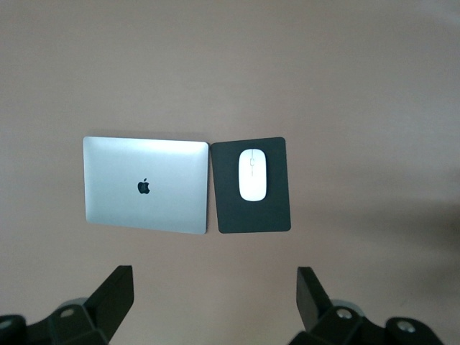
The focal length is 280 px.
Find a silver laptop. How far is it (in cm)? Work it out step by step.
Location: (146, 183)
Edge pixels: (142, 227), (146, 139)
Apparent size = √((146 - 142)² + (227 - 139)²) = 88 px
Physical size ≈ 20.8 cm
Distance = focal length · physical size / apparent size = 280 · 20.8 / 88 = 66.2 cm
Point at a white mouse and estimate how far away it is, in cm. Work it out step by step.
Location: (253, 162)
Edge pixels: (252, 149), (252, 200)
Apparent size = 200 - 149 = 51 px
Physical size ≈ 11.1 cm
Distance = focal length · physical size / apparent size = 280 · 11.1 / 51 = 60.9 cm
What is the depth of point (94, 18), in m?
0.619
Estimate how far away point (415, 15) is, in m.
0.530
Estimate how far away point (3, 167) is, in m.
0.701
